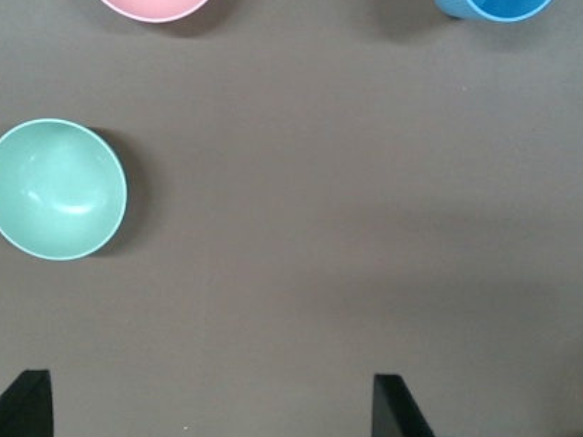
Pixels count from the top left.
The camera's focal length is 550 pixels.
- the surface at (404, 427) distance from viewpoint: 124 mm.
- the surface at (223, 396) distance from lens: 616 mm.
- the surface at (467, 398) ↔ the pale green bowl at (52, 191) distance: 502 mm.
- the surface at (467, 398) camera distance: 633 mm.
